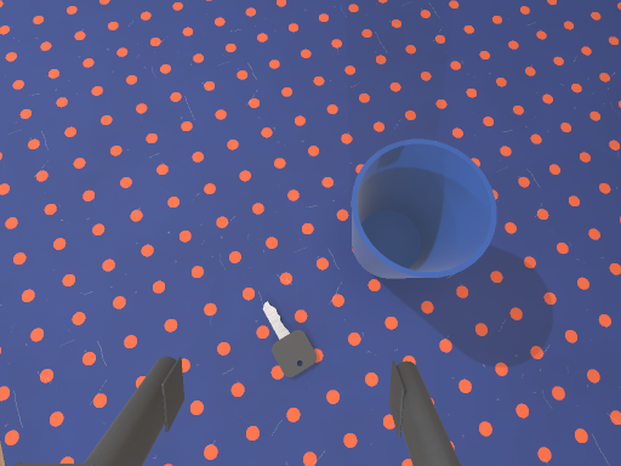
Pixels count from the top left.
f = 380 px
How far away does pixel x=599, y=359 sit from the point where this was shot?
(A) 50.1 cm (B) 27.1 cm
B
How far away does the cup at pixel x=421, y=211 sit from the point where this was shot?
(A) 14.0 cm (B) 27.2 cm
B
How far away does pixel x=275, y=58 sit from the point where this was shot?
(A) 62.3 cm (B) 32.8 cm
B
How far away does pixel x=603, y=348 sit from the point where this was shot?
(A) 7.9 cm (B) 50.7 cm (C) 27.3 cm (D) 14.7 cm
C
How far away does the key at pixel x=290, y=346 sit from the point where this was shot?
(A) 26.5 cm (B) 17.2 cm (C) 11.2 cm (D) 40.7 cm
A
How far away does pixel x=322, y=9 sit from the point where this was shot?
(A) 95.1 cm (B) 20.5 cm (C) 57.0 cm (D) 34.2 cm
D
